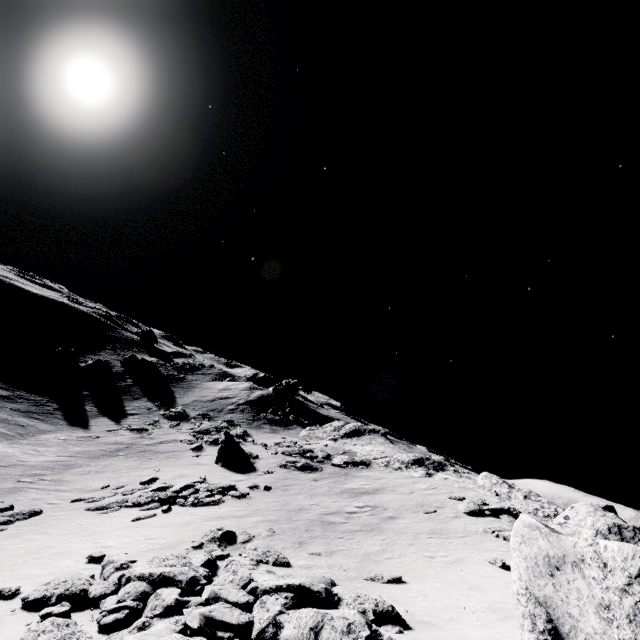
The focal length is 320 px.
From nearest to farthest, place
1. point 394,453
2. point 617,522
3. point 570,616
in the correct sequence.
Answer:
point 570,616
point 617,522
point 394,453

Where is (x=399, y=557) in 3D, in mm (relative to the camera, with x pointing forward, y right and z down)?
(10953, 2721, 8129)

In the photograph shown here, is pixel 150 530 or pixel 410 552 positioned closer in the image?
pixel 410 552

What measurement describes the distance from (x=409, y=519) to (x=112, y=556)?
1189cm

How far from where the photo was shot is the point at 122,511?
15.1 m

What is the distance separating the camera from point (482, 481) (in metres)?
22.6

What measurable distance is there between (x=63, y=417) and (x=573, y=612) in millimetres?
39073

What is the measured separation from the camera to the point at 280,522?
13.2 meters

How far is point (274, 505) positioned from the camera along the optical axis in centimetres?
1549

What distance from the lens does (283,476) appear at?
2131cm

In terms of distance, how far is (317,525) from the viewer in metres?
13.3

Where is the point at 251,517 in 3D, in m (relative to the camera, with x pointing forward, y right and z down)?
(13.75, -2.94, 8.49)

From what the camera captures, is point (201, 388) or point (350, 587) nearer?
point (350, 587)

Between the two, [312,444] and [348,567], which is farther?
[312,444]

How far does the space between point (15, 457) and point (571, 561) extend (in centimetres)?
2993

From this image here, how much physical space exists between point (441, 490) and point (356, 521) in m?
8.31

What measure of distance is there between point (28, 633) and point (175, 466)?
19.5 m

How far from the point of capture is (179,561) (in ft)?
27.6

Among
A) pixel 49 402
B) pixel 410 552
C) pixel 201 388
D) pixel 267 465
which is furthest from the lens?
pixel 201 388

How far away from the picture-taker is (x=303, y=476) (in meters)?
21.7

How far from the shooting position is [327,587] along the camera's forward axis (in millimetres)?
7324

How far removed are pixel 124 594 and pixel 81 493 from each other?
15.1 m

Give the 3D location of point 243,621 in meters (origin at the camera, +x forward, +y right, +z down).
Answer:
(5.64, -1.35, 5.31)
